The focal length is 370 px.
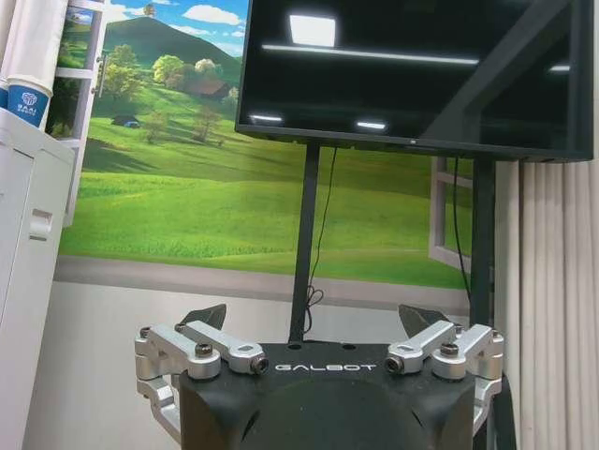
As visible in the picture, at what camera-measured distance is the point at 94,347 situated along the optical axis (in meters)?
1.136

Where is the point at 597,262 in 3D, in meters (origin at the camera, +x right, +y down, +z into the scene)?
(0.876, 0.099, 1.050)

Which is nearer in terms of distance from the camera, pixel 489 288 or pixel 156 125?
pixel 489 288

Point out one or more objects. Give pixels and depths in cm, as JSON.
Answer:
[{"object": "TV stand", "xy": [304, 244], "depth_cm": 106.1}]

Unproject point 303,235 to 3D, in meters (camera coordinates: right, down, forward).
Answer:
(0.026, 0.023, 1.064)

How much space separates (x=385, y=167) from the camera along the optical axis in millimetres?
1224

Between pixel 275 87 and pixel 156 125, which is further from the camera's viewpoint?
pixel 156 125

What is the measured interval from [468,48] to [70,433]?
1616mm

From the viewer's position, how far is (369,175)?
1.218 metres

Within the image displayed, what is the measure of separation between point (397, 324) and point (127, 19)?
138.8 cm

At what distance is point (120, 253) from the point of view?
117.2cm

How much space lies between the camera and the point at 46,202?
0.900 meters

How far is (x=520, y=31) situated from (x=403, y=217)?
0.608m

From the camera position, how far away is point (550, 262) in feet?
3.445

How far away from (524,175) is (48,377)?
1.582 meters

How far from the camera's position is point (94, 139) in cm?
121.8

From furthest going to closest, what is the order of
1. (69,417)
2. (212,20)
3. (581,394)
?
(212,20) > (69,417) > (581,394)

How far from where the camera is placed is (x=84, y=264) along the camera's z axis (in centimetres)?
116.6
